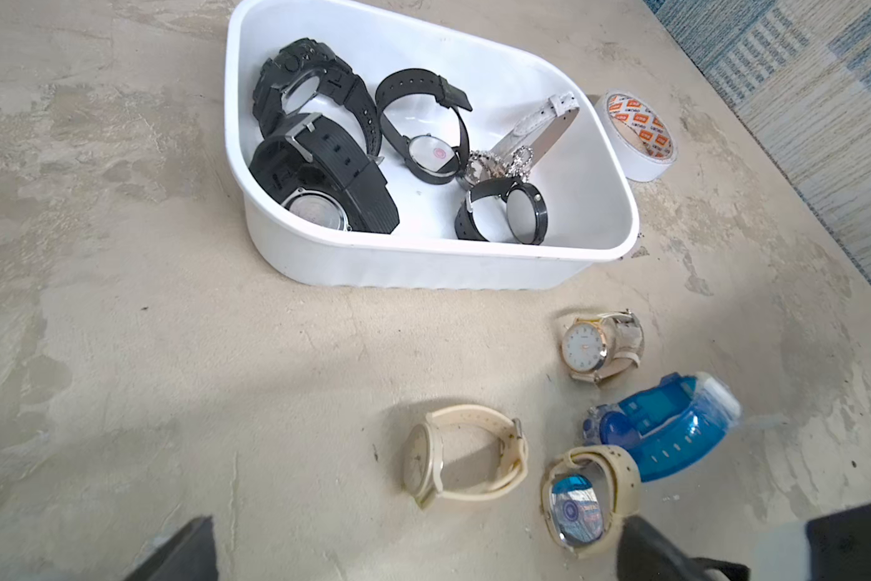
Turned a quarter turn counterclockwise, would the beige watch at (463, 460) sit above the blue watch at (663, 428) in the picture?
no
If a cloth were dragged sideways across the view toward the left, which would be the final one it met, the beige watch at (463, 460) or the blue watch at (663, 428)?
the beige watch
